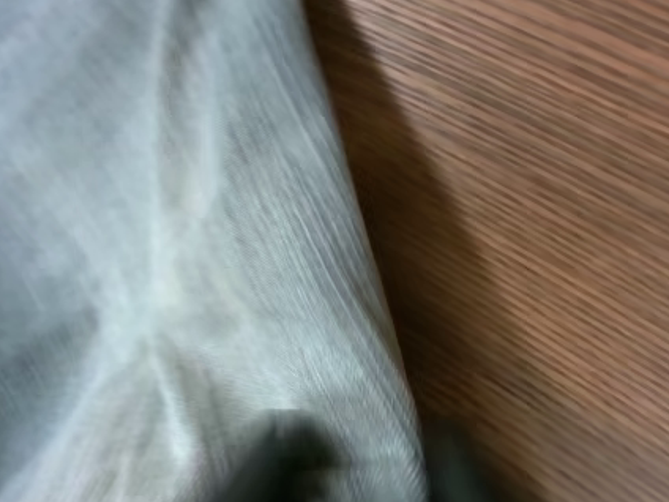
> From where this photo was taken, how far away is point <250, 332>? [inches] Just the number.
5.1
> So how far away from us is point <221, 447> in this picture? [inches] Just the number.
5.3
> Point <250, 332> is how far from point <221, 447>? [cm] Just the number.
3.1
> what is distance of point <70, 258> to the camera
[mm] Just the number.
159
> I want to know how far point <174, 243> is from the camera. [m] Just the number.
0.143
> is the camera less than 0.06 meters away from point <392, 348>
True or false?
false
